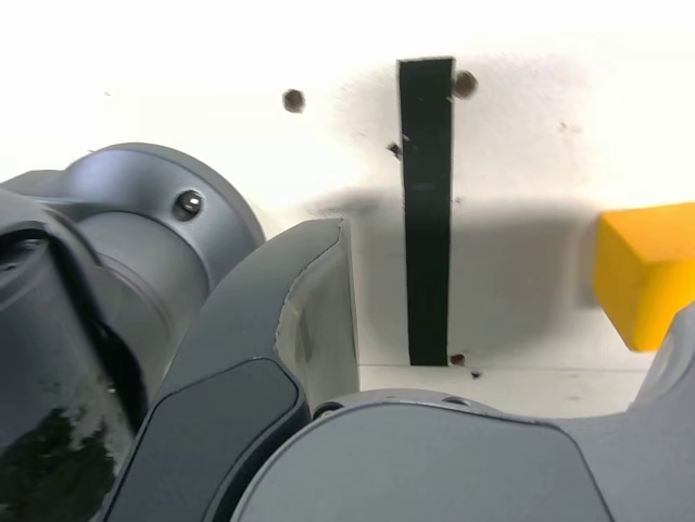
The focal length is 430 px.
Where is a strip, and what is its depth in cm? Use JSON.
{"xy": [426, 208], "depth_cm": 18.0}
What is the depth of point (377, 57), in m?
0.15
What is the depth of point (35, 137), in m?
0.18
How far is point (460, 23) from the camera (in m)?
0.14
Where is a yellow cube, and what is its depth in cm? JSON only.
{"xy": [646, 273], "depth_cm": 14.0}
